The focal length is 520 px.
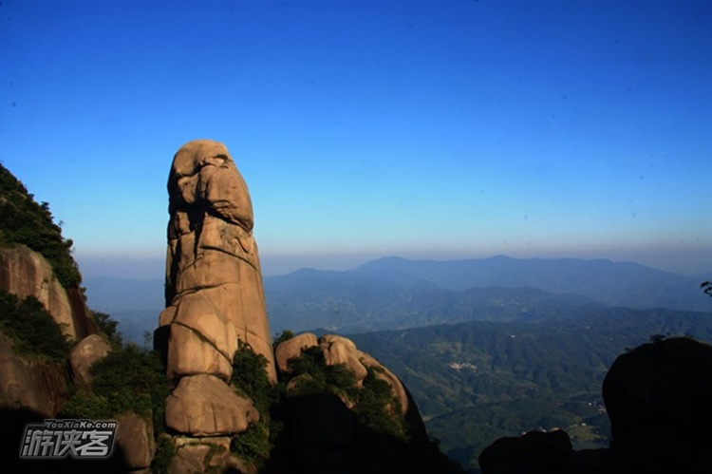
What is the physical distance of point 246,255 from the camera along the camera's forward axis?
29.1 metres

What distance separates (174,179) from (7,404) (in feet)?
50.3

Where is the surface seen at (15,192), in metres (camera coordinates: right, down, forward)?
(-18.75, -2.46, 28.67)

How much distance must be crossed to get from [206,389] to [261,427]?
3.57 m

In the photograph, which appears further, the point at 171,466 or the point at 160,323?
the point at 160,323

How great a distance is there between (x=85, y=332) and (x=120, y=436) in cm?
821

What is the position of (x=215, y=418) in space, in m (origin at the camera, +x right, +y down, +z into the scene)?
(-6.00, 7.77, 22.30)

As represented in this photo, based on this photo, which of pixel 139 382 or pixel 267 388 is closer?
pixel 139 382

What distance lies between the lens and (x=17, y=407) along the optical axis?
63.9 feet

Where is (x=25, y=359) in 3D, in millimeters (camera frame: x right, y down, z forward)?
(-13456, 4981, 21172)

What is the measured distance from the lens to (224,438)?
22.7m

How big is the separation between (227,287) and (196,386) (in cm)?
633

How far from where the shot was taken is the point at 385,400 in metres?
29.5

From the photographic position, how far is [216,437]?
2252 cm

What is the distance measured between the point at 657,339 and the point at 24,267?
2848 centimetres

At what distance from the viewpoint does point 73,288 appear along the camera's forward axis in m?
26.5

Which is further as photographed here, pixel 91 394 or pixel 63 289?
pixel 63 289

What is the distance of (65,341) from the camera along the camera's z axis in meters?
23.7

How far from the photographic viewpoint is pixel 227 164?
96.9ft

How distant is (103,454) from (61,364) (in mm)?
5385

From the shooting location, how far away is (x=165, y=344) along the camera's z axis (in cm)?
2586
